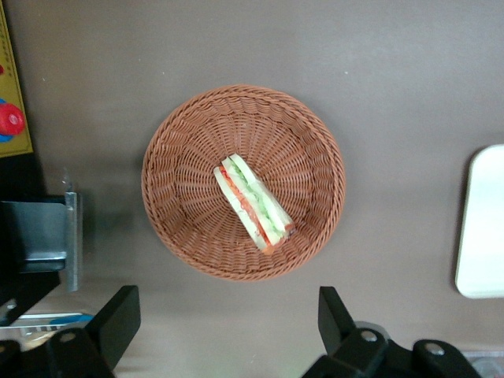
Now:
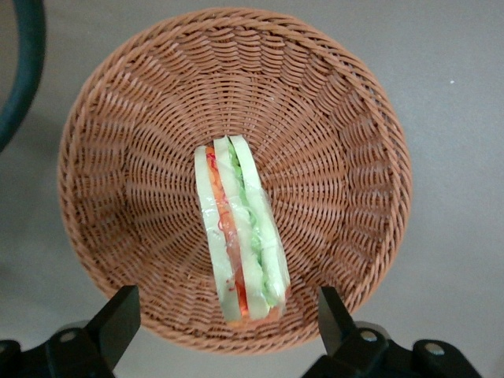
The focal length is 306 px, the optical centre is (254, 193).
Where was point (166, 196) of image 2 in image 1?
[207, 202]
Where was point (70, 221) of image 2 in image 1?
[162, 234]
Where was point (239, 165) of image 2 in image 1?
[240, 171]
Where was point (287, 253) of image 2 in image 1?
[287, 208]
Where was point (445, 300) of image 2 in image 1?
[397, 201]
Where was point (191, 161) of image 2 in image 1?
[213, 176]
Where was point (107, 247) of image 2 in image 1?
[185, 242]
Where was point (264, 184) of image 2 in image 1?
[258, 175]
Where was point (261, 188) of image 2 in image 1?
[256, 179]
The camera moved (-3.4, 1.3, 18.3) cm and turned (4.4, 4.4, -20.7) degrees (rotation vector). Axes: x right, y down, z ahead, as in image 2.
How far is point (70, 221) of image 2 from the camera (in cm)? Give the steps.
Match in image 1: (162, 234)
Lens distortion: small
Corrected for the turn = (162, 234) rotated by (-4.4, -4.4, 20.7) degrees = (122, 218)
Shift in x = 122 − 70 = 52 px
Pixels from centre = 122 − 254 = -132 px
Depth = (focal length × move right − pixels from centre × move ahead) ÷ shift = (306 × (-3.4) − (-132) × 18.3) ÷ 52 = (-1040.4 − (-2415.6)) ÷ 52 = 1375.2 ÷ 52 = 26.4 cm
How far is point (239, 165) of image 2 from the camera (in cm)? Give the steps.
Match in image 1: (240, 171)
Lens distortion: small
Corrected for the turn = (240, 171) rotated by (-4.4, -4.4, 20.7) degrees = (221, 186)
Shift in y = 186 − 165 = 21 px
Pixels from centre = 186 − 193 = -7 px
Depth = (focal length × move down − pixels from centre × move ahead) ÷ shift = (306 × 1.3 − (-7) × 18.3) ÷ 21 = (397.8 − (-128.1)) ÷ 21 = 525.9 ÷ 21 = 25.0 cm
